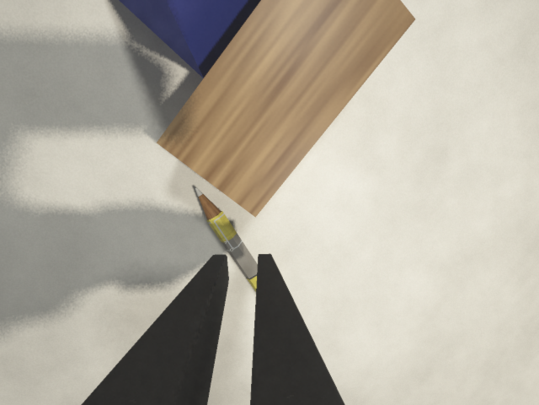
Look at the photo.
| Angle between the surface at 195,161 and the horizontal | 0° |
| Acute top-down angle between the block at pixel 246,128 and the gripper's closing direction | 50° |
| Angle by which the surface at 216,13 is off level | 90° |
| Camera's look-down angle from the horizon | 77° |
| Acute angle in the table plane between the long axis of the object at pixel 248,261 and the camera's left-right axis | 60° |
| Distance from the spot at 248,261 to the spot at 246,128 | 3 in |
